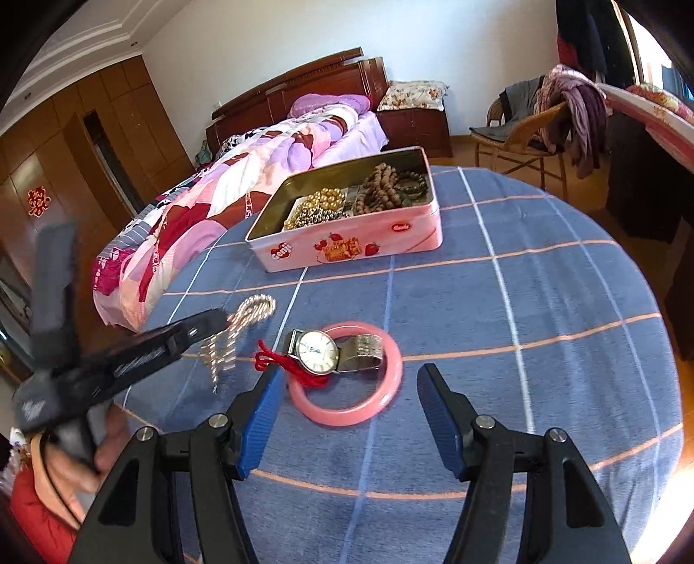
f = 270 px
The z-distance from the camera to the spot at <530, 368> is 13.2 centimeters.
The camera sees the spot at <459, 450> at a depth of 6.4 centimeters.
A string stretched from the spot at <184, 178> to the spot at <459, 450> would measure 383.6 centimeters.
